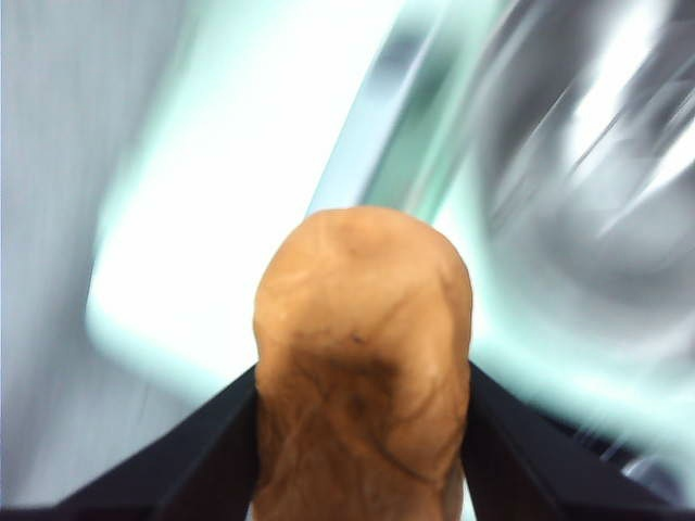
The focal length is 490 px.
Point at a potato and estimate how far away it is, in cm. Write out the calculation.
Location: (363, 315)
Edge pixels: (258, 363), (467, 364)
Size in the image = sqrt((467 - 258)**2 + (364 - 363)**2) = 209 px
Real size ~ 4.0 cm
Depth = focal length * real size / size in the image = 490 * 4.0 / 209 = 9.4 cm
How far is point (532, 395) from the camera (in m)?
0.23
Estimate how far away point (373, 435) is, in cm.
8.4
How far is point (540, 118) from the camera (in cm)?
23.5
